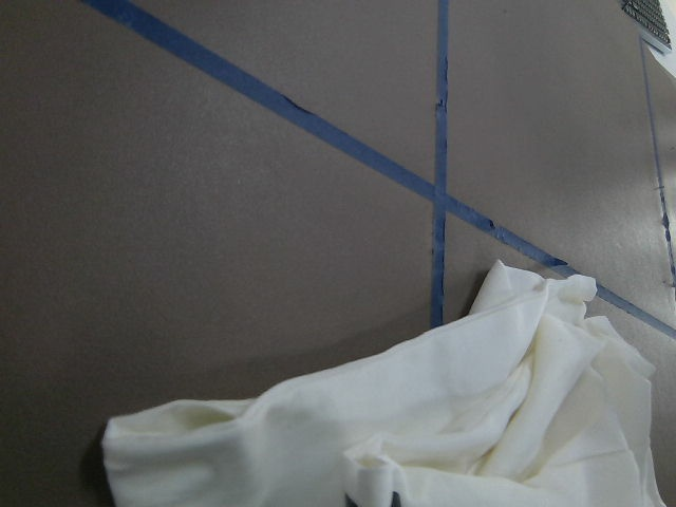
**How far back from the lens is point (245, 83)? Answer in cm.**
19.0

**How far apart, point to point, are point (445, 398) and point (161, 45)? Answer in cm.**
17.6

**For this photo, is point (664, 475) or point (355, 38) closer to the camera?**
point (355, 38)

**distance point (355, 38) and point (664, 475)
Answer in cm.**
41.5

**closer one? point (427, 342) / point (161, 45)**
point (161, 45)

